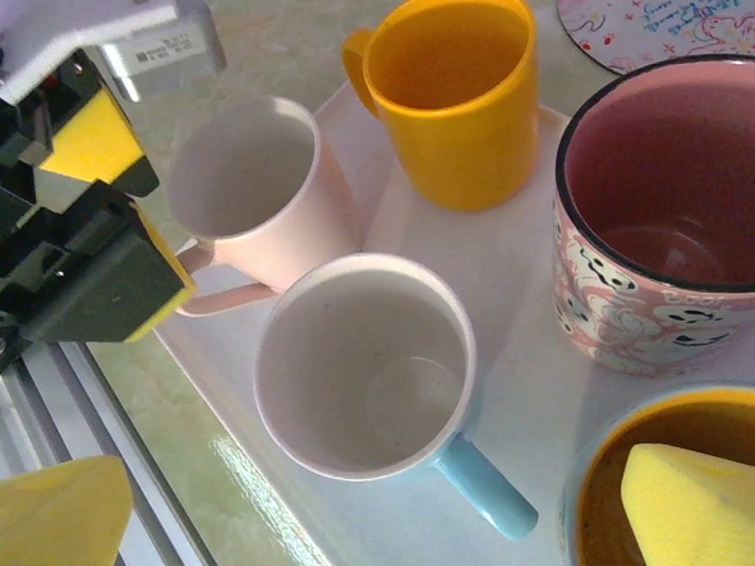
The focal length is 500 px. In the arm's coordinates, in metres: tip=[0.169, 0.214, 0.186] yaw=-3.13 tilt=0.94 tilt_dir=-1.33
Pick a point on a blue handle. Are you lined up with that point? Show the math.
Blue handle: pixel (488, 488)
Going straight down, the gripper lands at: (450, 497)
Offset right in the picture ≈ 0.013 m
Offset up in the picture ≈ 0.002 m
Picture right, in the arm's axes = (cos(yaw), sin(yaw)) = (cos(-3.13), sin(-3.13)) = (-1.000, -0.012)
Picture up, in the arm's axes = (-sin(yaw), cos(yaw)) = (0.012, -1.000)
Move = offset right · picture right + offset up · picture up = 0.013 · (-1.000, -0.012) + 0.002 · (0.012, -1.000) = (-0.013, -0.002) m
Target = tip + move = (0.169, 0.214) + (-0.013, -0.002) = (0.156, 0.212) m
Length of the move = √((-0.013)² + (-0.002)²) = 0.013 m
Lined up (within 0.02 m)? 0.013 < 0.02, so yes
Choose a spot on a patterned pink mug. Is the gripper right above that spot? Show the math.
Patterned pink mug: pixel (670, 228)
Going straight down, the gripper lands at: (450, 497)
Offset right in the picture ≈ 0.111 m
Offset up in the picture ≈ 0.124 m
Picture right, in the arm's axes = (cos(yaw), sin(yaw)) = (cos(-3.13), sin(-3.13)) = (-1.000, -0.012)
Picture up, in the arm's axes = (-sin(yaw), cos(yaw)) = (0.012, -1.000)
Move = offset right · picture right + offset up · picture up = 0.111 · (-1.000, -0.012) + 0.124 · (0.012, -1.000) = (-0.110, -0.125) m
Target = tip + move = (0.169, 0.214) + (-0.110, -0.125) = (0.059, 0.089) m
Length of the move = √((-0.110)² + (-0.125)²) = 0.167 m
Lined up (within 0.02 m)? 0.167 ≥ 0.02, so no
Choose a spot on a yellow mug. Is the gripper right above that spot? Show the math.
Yellow mug: pixel (459, 93)
Going straight down, the gripper lands at: (450, 497)
Offset right in the picture ≈ 0.019 m
Offset up in the picture ≈ 0.229 m
Picture right, in the arm's axes = (cos(yaw), sin(yaw)) = (cos(-3.13), sin(-3.13)) = (-1.000, -0.012)
Picture up, in the arm's axes = (-sin(yaw), cos(yaw)) = (0.012, -1.000)
Move = offset right · picture right + offset up · picture up = 0.019 · (-1.000, -0.012) + 0.229 · (0.012, -1.000) = (-0.016, -0.229) m
Target = tip + move = (0.169, 0.214) + (-0.016, -0.229) = (0.153, -0.015) m
Length of the move = √((-0.016)² + (-0.229)²) = 0.230 m
Lined up (within 0.02 m)? 0.230 ≥ 0.02, so no
